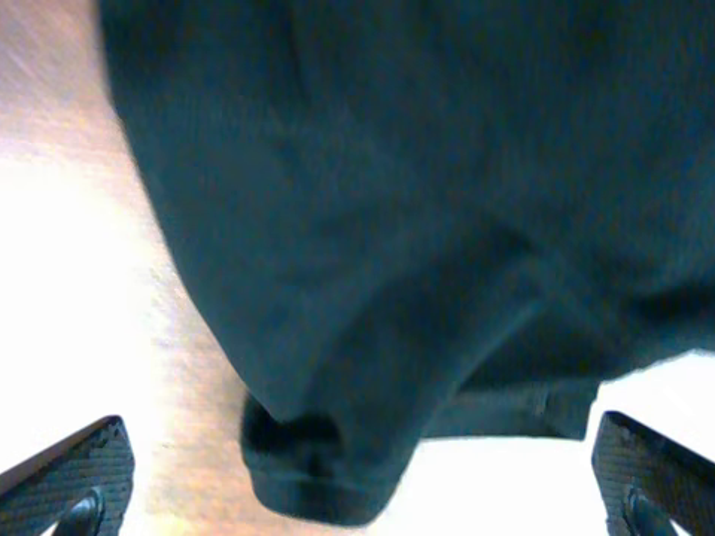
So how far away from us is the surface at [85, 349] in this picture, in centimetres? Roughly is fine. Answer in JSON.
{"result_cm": 18}
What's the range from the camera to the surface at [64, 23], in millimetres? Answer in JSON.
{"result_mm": 142}
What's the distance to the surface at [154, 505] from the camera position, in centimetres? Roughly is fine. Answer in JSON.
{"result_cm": 21}
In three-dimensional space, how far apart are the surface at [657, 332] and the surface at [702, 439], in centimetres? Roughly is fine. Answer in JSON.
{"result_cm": 7}
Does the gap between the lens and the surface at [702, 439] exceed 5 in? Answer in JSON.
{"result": true}
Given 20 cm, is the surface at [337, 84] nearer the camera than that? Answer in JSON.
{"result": true}
